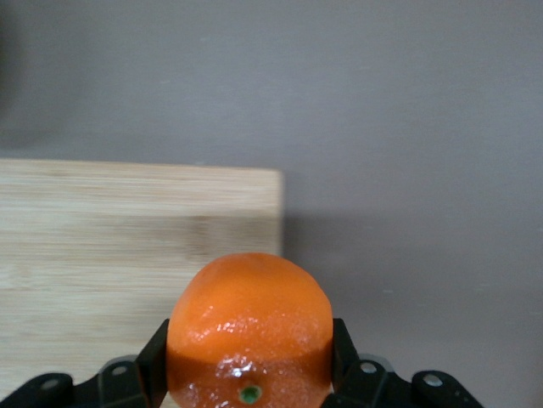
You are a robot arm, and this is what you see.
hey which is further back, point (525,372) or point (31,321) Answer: point (525,372)
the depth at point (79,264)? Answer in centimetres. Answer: 22.8
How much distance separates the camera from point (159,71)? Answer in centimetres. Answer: 23.0
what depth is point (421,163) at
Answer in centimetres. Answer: 25.0
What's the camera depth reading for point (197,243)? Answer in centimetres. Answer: 23.2
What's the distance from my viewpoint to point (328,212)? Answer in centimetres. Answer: 25.0
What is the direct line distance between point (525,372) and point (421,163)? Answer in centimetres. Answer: 20.3
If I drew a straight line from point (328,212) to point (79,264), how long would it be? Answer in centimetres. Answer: 18.3
